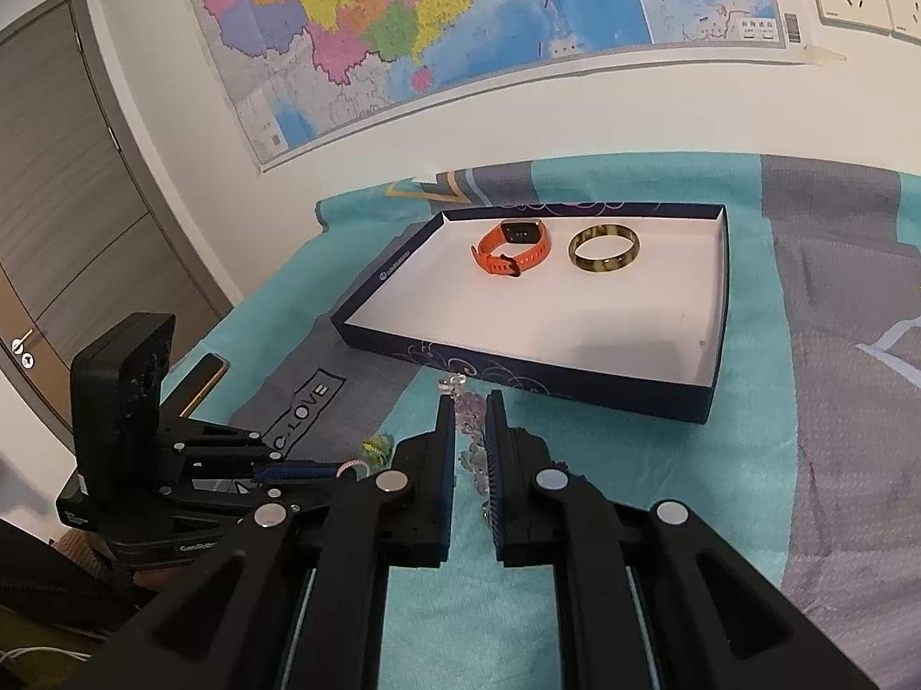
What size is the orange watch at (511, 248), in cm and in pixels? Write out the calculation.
Actual size ≈ 7.1 cm
Opposite edges: (481, 267), (545, 227)
Apparent size = √((545 - 481)² + (267 - 227)²) = 75 px
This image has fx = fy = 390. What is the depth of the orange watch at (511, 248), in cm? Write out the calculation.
Distance from the camera = focal length × actual size / apparent size = 390 × 7.1 / 75 = 36.9 cm
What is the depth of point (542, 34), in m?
0.322
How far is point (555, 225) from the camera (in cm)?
36.0
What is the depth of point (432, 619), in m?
0.143
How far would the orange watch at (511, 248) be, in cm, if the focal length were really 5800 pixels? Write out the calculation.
Distance from the camera = focal length × actual size / apparent size = 5800 × 7.1 / 75 = 549.1 cm
